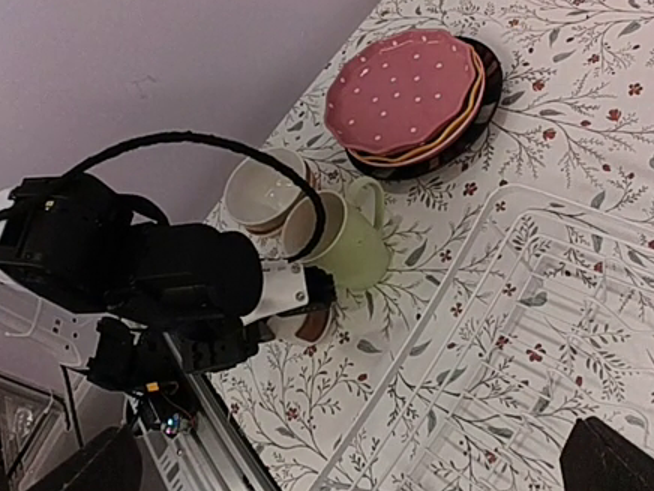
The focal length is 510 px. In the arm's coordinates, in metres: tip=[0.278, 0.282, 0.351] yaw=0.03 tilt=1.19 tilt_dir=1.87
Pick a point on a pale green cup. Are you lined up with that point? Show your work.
Pale green cup: at (350, 251)
Spot straight below the gripper: (599, 488)
Offset right in the picture ~ -0.173 m
Offset up in the picture ~ 0.247 m
Picture right, in the arm's axes = (cos(yaw), sin(yaw)) = (cos(0.03), sin(0.03)) = (1.000, 0.030)
Picture up, in the arm's axes = (-sin(yaw), cos(yaw)) = (-0.030, 1.000)
Move = offset right * picture right + offset up * picture up = -0.173 * (1.000, 0.030) + 0.247 * (-0.030, 1.000) = (-0.180, 0.242) m
Goal = tip + move = (0.278, 0.282) + (-0.180, 0.242) = (0.098, 0.524) m
Distance to move = sqrt((-0.180)**2 + 0.242**2) = 0.302 m
Lined up (within 0.02 m)? 0.302 >= 0.02, so no
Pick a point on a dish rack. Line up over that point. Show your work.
Dish rack: at (570, 313)
Spot straight below the gripper: (599, 488)
Offset right in the picture ~ 0.005 m (measured parallel to the ground, though from here the point appears left of the landing spot)
Offset up in the picture ~ 0.154 m
Picture right, in the arm's axes = (cos(yaw), sin(yaw)) = (cos(0.03), sin(0.03)) = (1.000, 0.030)
Picture up, in the arm's axes = (-sin(yaw), cos(yaw)) = (-0.030, 1.000)
Move = offset right * picture right + offset up * picture up = 0.005 * (1.000, 0.030) + 0.154 * (-0.030, 1.000) = (0.000, 0.154) m
Goal = tip + move = (0.278, 0.282) + (0.000, 0.154) = (0.278, 0.436) m
Distance to move = sqrt(0.000**2 + 0.154**2) = 0.154 m
Lined up to begin with (within 0.02 m)? 0.154 >= 0.02, so no
